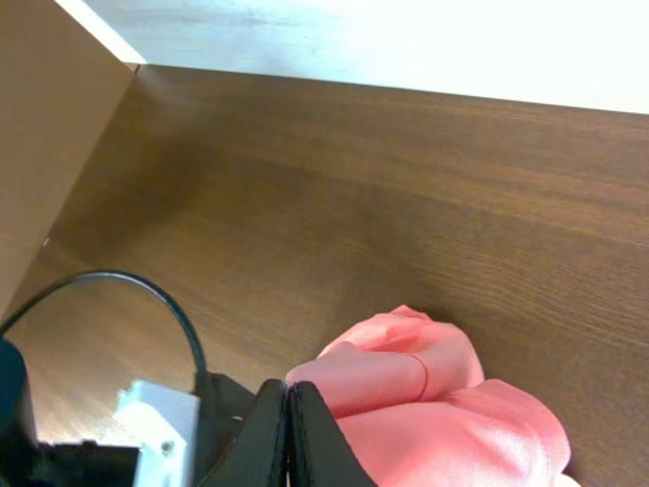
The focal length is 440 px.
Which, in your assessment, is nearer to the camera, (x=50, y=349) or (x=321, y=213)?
(x=321, y=213)

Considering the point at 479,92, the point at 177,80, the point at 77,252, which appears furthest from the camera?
the point at 177,80

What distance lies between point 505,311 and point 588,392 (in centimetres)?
10.1

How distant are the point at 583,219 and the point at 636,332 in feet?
0.394

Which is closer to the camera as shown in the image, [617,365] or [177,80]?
[617,365]

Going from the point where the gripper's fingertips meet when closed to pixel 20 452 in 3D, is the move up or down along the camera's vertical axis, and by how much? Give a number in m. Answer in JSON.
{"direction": "down", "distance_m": 0.049}

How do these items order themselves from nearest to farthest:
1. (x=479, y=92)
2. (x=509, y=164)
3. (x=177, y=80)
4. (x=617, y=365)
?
(x=617, y=365)
(x=509, y=164)
(x=479, y=92)
(x=177, y=80)

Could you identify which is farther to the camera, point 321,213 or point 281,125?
point 281,125

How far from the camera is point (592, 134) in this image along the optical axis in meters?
0.510

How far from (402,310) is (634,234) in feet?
0.789

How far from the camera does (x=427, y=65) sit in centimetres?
56.3

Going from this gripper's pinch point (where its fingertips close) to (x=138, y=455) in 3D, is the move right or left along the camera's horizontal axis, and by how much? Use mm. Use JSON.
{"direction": "left", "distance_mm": 90}

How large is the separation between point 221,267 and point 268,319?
4.68 inches

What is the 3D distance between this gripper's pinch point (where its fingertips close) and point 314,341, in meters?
0.460

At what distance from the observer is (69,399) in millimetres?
664

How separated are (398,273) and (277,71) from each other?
403 millimetres

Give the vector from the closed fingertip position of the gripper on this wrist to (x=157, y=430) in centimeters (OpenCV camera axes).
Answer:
(-6.2, 4.4, 8.4)

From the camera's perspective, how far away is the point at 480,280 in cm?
50.0

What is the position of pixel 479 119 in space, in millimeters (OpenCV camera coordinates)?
(193, -155, 567)

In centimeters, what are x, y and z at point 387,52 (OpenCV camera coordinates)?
(7.9, -24.5, 56.8)

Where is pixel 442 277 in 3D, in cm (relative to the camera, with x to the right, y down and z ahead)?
(13.4, 4.0, 51.6)

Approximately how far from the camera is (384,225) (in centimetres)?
56.5

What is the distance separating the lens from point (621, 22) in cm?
40.8

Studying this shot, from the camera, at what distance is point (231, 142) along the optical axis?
2.363 ft

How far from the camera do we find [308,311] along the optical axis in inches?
22.12

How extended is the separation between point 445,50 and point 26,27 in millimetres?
699

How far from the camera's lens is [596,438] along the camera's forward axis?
41.5 cm
